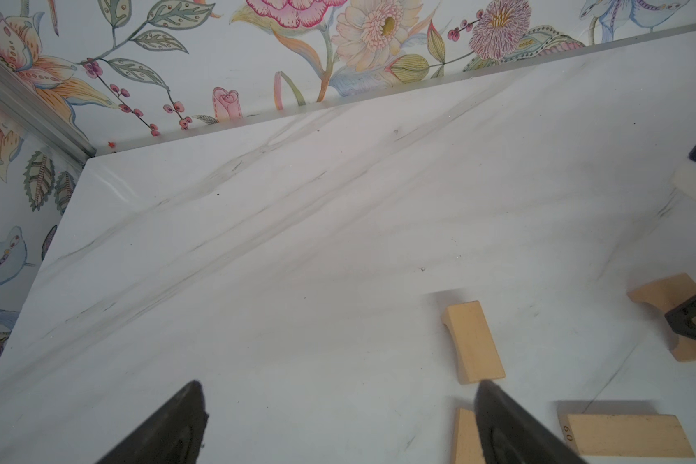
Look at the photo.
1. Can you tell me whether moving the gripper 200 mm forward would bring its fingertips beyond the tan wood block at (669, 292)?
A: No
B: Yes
B
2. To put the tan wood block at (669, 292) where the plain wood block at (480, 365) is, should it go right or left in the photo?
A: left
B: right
A
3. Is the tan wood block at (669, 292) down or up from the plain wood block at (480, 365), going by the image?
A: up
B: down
A
